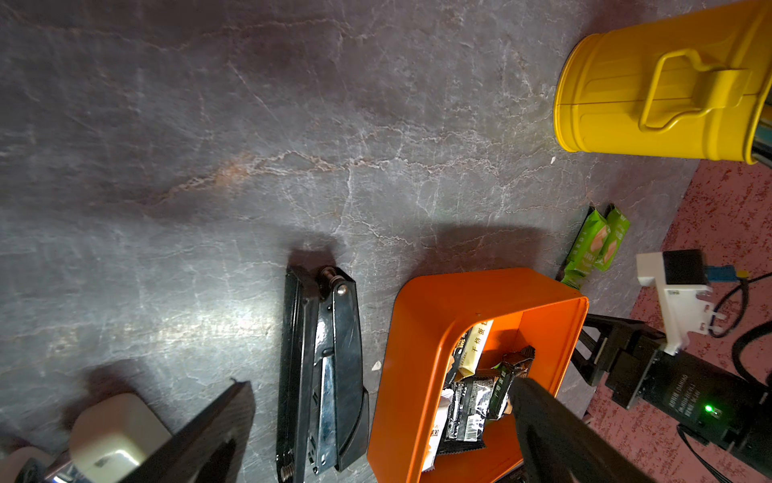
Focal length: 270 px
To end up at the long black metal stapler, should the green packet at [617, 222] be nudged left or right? left
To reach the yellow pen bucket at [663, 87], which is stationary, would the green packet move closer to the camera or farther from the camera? closer
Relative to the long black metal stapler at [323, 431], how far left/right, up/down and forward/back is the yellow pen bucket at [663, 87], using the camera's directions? right 8.7in, up 8.3in, back 0.1in
